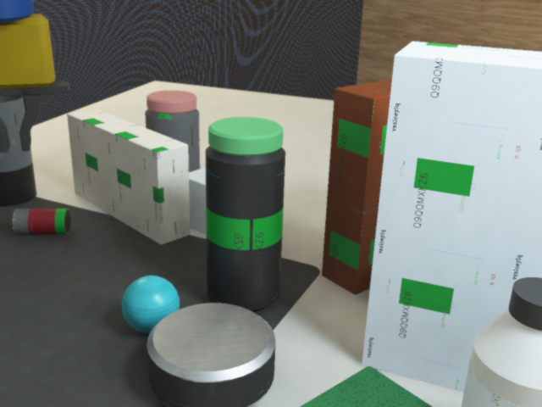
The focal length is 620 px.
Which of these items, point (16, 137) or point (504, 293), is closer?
point (504, 293)

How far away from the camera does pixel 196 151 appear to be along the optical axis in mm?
739

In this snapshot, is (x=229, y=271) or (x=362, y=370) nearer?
(x=362, y=370)

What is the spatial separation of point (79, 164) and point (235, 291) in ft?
0.97

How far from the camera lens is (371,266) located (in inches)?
20.79

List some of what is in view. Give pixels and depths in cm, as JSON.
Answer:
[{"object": "ball", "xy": [149, 303], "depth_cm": 44.4}, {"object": "battery", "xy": [41, 221], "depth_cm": 60.1}]

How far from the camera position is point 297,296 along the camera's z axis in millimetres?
522

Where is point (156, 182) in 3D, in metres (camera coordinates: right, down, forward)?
(-0.108, -0.019, 0.578)

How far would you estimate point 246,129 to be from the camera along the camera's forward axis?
45.3 centimetres

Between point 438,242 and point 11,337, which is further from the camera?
point 11,337

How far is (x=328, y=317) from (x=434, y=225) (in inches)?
5.83

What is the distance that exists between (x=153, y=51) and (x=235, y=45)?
56.9 cm

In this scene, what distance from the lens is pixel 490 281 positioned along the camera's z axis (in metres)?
0.38

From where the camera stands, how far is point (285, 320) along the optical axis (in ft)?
1.60

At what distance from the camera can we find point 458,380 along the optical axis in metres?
0.41

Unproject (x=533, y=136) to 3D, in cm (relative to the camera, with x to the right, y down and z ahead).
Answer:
(14.6, -3.7, 34.2)

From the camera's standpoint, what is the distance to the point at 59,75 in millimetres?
3357

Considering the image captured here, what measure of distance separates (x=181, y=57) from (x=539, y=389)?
365.6 cm
